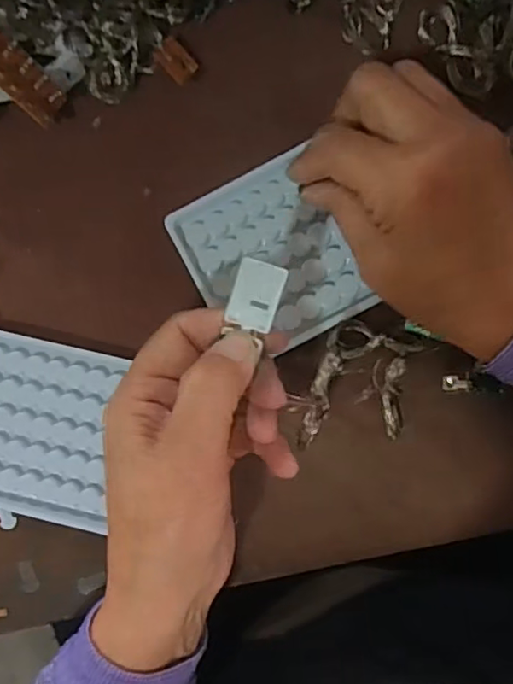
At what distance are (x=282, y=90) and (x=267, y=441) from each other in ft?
0.687

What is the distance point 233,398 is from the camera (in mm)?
224

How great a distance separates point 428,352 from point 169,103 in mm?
201

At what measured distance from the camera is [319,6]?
349 mm

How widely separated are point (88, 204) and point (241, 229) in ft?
0.292

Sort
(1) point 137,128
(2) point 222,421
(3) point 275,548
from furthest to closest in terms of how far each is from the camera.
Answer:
(1) point 137,128
(3) point 275,548
(2) point 222,421

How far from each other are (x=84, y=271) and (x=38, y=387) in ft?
0.228

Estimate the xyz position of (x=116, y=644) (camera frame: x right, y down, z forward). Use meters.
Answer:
(-0.058, 0.125, 0.228)

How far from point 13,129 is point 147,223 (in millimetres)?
97

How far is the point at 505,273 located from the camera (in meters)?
0.258

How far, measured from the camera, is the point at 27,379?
1.055 ft

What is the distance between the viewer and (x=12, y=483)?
312 millimetres

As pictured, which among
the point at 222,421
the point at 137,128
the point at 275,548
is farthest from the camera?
the point at 137,128

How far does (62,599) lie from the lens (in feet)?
1.007

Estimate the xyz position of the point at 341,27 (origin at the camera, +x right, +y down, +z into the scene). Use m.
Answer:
(0.046, -0.171, 0.348)

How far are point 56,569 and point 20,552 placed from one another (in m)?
0.023

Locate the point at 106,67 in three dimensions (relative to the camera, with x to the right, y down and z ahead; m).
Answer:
(-0.081, -0.145, 0.332)

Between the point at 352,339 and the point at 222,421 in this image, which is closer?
the point at 222,421

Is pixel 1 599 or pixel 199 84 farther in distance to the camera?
pixel 199 84

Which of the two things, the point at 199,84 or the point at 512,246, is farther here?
the point at 199,84

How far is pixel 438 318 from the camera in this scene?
272mm

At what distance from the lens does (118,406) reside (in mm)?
246

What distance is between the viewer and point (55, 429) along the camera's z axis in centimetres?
31.8
